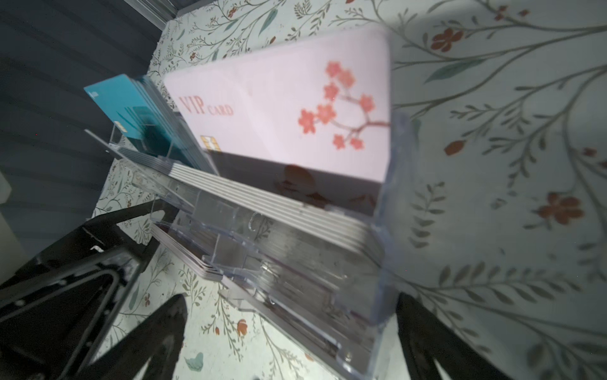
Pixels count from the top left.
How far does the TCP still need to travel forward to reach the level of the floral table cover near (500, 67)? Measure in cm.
~6.9 cm.
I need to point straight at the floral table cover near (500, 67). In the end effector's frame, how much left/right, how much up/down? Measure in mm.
116 mm right and 89 mm up.
